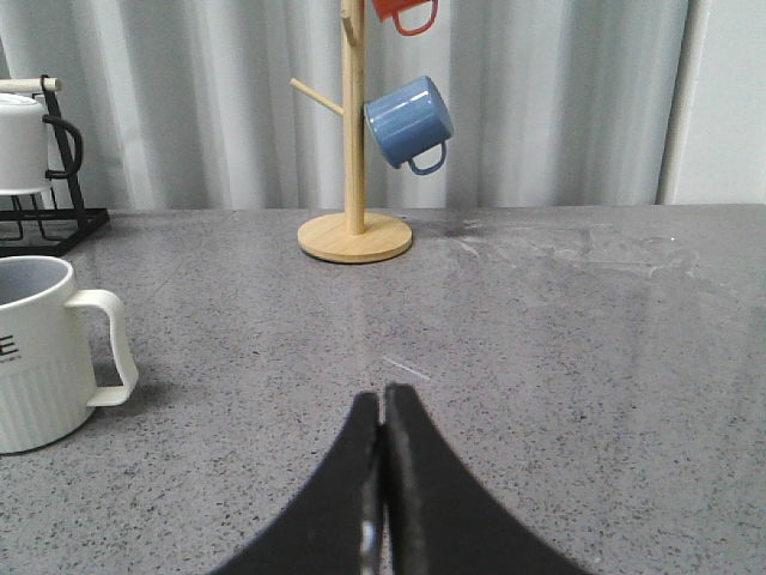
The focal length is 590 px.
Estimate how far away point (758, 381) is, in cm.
39.9
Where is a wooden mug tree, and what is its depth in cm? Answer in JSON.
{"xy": [354, 234], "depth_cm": 63.7}
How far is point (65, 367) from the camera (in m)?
0.35
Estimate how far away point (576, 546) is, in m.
0.28
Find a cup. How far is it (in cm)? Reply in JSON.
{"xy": [42, 353], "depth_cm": 33.4}
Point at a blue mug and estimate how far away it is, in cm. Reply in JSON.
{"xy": [407, 122], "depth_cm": 55.2}
